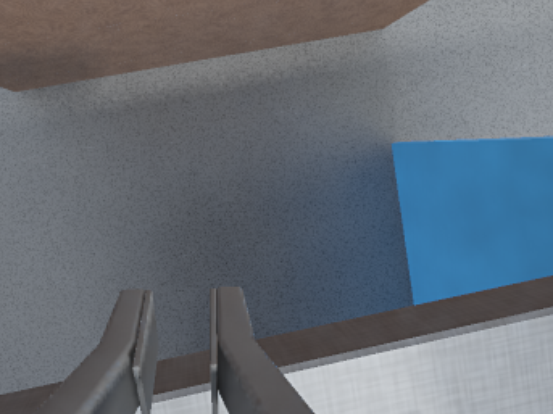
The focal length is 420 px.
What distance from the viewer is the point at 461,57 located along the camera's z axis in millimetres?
1112

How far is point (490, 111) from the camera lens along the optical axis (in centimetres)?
114.8

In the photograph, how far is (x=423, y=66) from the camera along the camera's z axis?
43.06 inches

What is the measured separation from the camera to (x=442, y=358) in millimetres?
176

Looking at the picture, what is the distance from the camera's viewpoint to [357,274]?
113.2cm

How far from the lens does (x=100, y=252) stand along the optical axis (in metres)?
0.985

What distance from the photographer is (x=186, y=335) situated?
105.8 cm

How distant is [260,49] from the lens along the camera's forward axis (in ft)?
3.250

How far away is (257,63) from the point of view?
1004 millimetres

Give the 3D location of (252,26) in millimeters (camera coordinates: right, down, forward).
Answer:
(-50, -337, 772)
